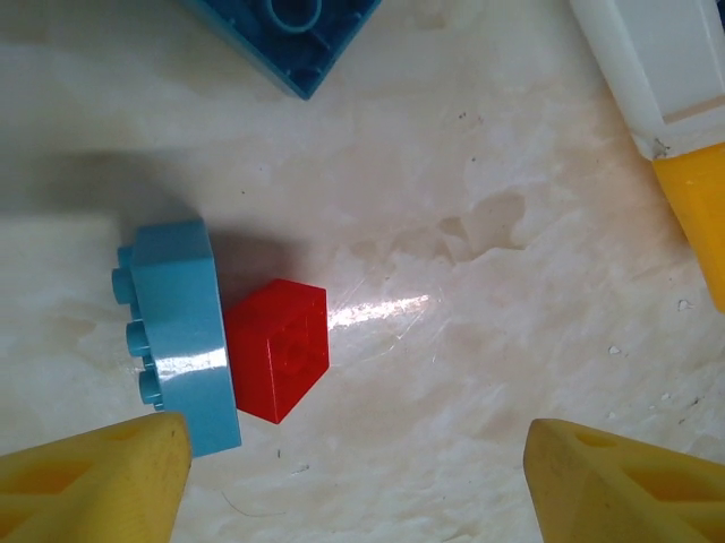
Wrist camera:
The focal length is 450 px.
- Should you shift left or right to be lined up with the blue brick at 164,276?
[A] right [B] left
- B
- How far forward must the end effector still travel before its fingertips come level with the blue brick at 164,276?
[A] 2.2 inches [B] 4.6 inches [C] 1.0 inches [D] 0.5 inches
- C
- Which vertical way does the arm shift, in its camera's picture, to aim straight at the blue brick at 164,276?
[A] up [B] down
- A
